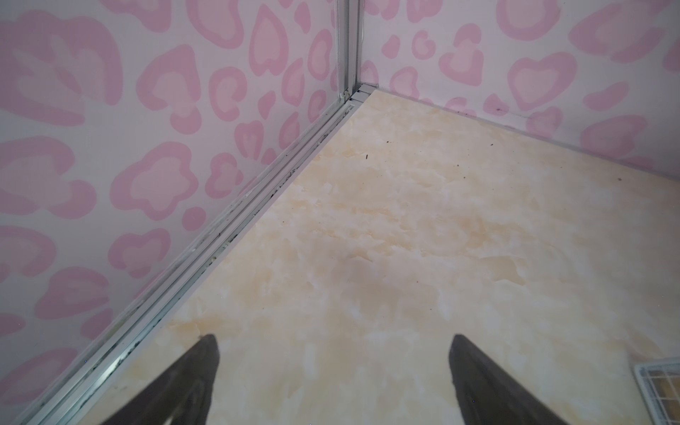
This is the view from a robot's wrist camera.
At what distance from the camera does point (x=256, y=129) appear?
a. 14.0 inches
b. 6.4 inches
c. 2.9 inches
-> a. 14.0 inches
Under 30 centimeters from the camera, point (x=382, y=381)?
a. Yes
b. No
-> a. Yes
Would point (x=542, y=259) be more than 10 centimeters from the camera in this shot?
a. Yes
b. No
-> a. Yes
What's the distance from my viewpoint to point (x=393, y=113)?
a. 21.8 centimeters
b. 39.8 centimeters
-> b. 39.8 centimeters
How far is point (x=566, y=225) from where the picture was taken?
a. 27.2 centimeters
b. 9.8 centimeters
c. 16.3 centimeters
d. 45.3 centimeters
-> a. 27.2 centimeters
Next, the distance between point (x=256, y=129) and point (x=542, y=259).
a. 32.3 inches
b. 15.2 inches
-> b. 15.2 inches
